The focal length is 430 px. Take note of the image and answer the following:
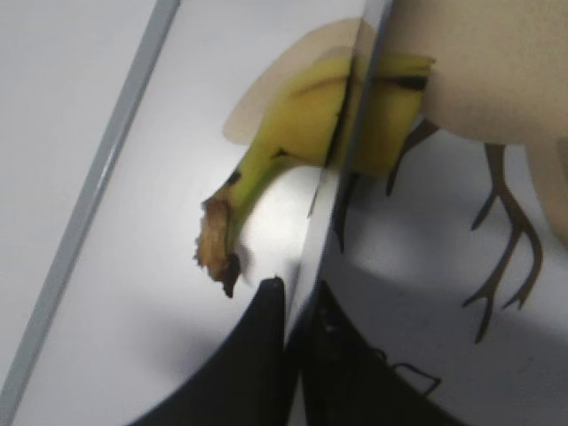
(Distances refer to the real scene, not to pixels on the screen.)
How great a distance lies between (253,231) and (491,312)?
0.077 m

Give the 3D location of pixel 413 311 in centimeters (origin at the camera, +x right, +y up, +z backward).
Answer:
(3.9, -3.5, -13.6)

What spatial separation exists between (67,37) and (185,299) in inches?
3.99

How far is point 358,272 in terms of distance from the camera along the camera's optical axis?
13.9 centimetres

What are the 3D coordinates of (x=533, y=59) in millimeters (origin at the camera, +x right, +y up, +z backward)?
(73, 42, -130)

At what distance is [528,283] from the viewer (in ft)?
0.430

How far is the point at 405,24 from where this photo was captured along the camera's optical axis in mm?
135

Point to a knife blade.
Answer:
[351, 133]

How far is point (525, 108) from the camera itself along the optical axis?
13.1 cm

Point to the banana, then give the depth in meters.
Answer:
(302,116), 0.128 meters

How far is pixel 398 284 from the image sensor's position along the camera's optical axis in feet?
0.449

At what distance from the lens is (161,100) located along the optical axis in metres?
0.149

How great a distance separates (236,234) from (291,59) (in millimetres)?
60

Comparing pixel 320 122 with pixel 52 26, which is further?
pixel 52 26

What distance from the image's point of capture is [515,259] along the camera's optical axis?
13.2 cm

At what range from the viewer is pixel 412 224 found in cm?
13.6

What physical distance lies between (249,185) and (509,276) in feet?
0.276

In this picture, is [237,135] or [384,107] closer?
[384,107]

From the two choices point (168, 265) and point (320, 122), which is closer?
point (320, 122)
